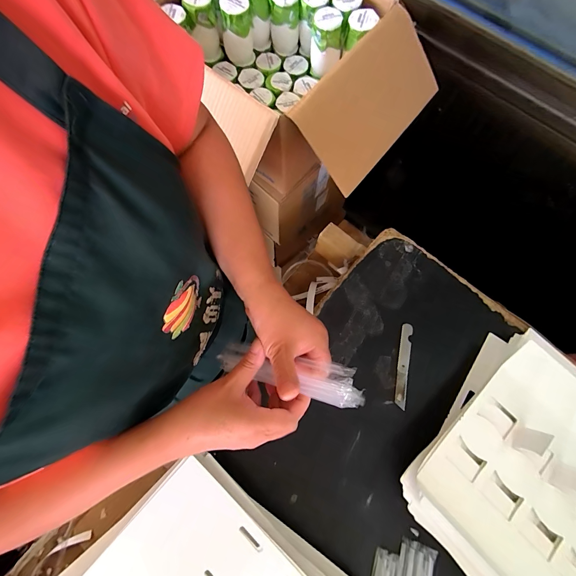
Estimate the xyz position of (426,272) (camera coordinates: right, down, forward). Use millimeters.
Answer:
(274, -31, 598)

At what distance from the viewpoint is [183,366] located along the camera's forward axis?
324 mm

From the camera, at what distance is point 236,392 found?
285 millimetres

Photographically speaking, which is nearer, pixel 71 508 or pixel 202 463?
pixel 71 508

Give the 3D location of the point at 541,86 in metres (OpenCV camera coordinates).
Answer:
(0.503, -0.401, 0.599)

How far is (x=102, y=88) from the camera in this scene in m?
0.190

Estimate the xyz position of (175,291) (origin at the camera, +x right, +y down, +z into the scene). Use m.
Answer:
(-0.098, 0.003, 0.262)

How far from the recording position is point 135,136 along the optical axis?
0.212 m

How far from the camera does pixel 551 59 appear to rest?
0.569 meters

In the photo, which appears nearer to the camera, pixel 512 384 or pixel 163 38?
pixel 163 38

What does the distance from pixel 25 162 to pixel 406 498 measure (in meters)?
0.584

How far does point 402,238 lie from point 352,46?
36.4 cm

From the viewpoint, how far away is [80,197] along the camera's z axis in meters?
0.181

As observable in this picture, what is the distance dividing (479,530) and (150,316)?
512mm

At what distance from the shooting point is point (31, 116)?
0.529 feet

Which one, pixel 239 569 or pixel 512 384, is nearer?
pixel 239 569

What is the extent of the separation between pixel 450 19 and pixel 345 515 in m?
0.951

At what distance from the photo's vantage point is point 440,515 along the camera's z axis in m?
0.425

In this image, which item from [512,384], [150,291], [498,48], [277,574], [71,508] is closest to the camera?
[150,291]

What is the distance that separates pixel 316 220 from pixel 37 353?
850 mm

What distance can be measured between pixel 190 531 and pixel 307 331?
13.62 inches

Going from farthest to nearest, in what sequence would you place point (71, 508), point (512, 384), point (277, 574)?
point (512, 384) > point (277, 574) > point (71, 508)

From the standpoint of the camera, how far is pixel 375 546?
45.5 cm
